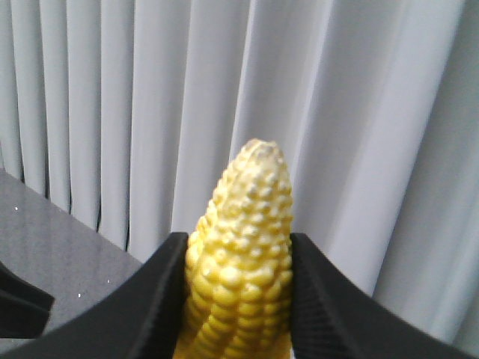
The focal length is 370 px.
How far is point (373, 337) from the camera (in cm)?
6.6
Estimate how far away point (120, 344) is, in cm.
6.5
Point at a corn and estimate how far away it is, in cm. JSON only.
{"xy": [238, 253], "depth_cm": 9.9}
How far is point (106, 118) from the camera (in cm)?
83.6
